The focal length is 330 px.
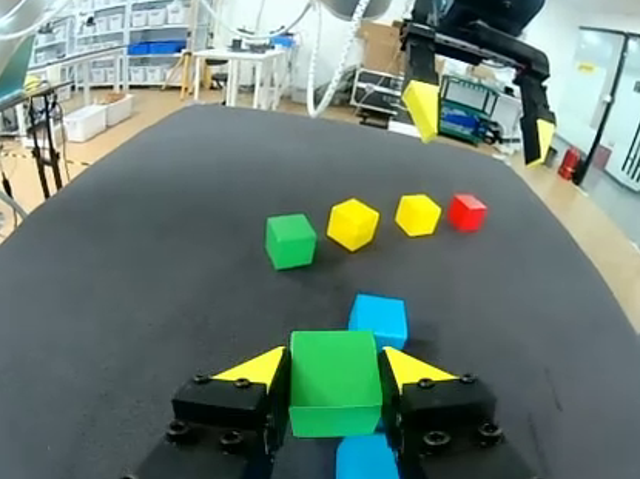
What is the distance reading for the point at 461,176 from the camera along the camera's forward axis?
478 millimetres

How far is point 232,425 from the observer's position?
63 mm

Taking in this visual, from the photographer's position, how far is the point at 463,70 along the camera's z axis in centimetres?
368.8

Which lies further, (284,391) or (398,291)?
(398,291)

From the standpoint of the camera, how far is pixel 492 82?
145.80 inches

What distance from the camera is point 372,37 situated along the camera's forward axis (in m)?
3.278

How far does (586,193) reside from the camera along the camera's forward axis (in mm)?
3144

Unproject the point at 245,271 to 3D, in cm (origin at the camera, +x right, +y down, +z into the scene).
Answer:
(-5.6, 2.5, 24.2)

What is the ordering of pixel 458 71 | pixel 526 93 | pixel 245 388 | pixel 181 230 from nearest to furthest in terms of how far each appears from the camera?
1. pixel 245 388
2. pixel 526 93
3. pixel 181 230
4. pixel 458 71

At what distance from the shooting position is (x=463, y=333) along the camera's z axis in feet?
0.717

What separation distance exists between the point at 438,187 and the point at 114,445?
17.66 inches

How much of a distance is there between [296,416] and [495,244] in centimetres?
31.8

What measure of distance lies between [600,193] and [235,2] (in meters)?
5.348

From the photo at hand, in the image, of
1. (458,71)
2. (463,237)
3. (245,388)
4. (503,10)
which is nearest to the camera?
(245,388)

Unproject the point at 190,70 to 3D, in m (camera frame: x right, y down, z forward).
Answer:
(-1.687, -2.132, 3.509)

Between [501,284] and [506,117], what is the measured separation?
465.0 centimetres

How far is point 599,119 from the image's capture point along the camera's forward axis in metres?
2.936

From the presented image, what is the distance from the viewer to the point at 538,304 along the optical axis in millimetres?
253

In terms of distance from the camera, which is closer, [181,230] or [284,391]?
[284,391]

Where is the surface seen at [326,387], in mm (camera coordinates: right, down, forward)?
(1, 45, 92)

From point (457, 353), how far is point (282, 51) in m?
2.707

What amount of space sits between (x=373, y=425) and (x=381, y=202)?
290 millimetres

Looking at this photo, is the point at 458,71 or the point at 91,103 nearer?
the point at 91,103
